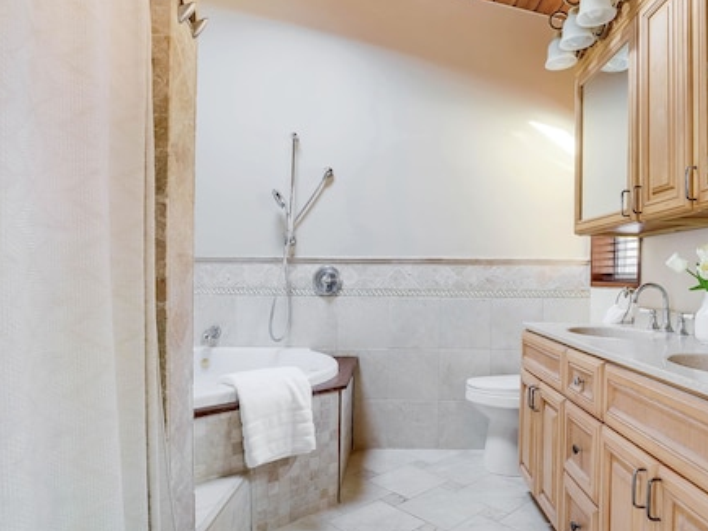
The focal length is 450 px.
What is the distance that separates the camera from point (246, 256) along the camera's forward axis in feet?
9.39

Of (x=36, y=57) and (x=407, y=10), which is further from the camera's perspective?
(x=407, y=10)

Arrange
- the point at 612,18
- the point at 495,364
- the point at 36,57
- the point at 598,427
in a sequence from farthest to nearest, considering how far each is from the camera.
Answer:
the point at 495,364 > the point at 612,18 > the point at 598,427 > the point at 36,57

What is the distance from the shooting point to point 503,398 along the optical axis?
7.28 feet

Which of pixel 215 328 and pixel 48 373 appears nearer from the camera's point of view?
pixel 48 373

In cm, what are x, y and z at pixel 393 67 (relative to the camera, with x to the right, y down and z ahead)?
(26, -121, 283)

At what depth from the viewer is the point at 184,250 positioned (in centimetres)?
127

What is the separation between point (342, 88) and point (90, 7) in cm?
217

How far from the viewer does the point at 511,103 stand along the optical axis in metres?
2.77

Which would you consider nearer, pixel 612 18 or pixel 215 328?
pixel 612 18

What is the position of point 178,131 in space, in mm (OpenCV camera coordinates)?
(-436, -336, 1211)

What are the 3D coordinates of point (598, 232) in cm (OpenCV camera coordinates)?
(120, -16, 209)

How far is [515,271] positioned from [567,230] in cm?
42

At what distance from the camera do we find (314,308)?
281 centimetres

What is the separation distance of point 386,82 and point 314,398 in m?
1.94

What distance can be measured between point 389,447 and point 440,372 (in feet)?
1.83

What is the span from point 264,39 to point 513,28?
154 centimetres

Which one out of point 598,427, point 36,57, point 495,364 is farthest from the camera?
point 495,364

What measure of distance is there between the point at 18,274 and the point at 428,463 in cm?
231

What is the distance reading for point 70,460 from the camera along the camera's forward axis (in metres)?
0.74

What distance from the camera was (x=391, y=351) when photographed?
108 inches

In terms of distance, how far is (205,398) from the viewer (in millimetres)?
1704

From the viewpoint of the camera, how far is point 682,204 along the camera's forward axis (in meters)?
1.42
